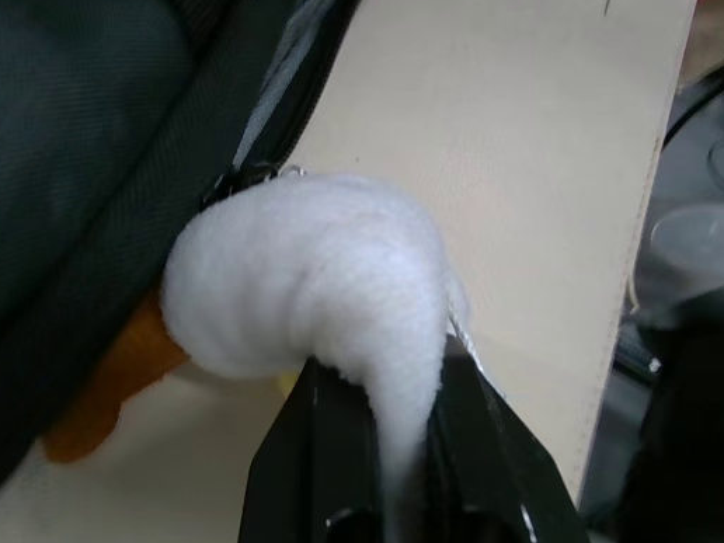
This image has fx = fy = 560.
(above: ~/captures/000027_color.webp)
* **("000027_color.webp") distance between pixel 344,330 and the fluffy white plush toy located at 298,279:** 1.0 centimetres
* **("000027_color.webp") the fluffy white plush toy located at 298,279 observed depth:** 7.0 centimetres
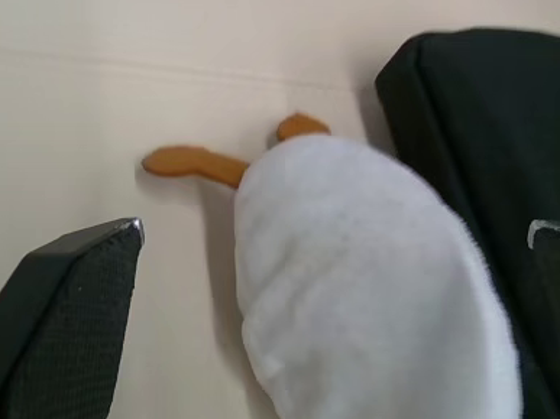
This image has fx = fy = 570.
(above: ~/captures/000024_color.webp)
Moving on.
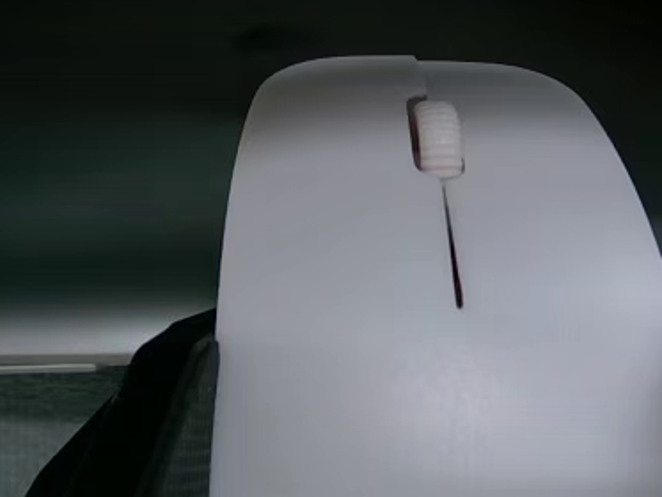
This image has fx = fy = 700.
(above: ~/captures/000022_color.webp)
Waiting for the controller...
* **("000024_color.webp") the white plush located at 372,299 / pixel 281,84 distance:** 10.6 centimetres
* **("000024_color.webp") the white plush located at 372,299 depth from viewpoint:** 13.3 centimetres
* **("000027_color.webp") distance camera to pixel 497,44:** 15.3 centimetres
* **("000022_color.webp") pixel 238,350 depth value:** 8.3 centimetres
